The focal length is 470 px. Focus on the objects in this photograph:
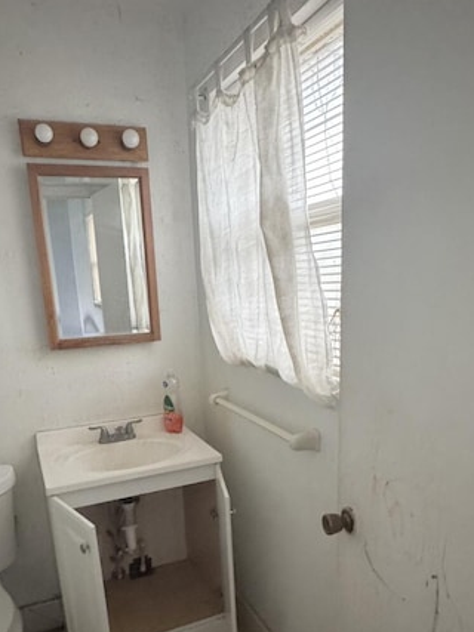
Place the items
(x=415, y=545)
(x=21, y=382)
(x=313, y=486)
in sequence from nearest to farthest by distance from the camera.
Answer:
(x=415, y=545) < (x=313, y=486) < (x=21, y=382)

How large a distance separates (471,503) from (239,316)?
0.99 metres

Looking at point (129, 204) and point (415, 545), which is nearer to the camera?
point (415, 545)

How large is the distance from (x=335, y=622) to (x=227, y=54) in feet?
5.53

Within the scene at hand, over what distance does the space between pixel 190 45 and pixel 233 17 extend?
1.16ft

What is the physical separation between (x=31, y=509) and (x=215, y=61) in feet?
5.76

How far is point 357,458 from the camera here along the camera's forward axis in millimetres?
944

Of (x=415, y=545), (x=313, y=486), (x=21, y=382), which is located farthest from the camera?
(x=21, y=382)

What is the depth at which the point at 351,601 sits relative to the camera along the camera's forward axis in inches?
38.4

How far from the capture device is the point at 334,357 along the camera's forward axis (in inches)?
46.4

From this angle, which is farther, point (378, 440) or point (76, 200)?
point (76, 200)

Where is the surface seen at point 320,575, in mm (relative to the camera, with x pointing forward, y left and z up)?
(1278, -254, -788)

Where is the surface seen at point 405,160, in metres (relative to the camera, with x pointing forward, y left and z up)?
(0.82, -0.27, 0.23)

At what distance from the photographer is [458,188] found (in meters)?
0.72

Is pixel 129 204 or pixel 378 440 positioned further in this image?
pixel 129 204

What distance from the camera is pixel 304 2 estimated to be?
1233 mm

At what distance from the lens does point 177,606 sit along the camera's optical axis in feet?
5.58

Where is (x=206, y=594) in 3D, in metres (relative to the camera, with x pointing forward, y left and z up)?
(1.77, 0.13, -1.18)

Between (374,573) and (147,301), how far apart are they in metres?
1.35

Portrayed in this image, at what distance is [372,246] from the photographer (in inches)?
35.2

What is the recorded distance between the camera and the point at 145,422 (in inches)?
76.1

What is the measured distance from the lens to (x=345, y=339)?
98 cm

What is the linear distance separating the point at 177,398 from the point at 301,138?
1.19 meters
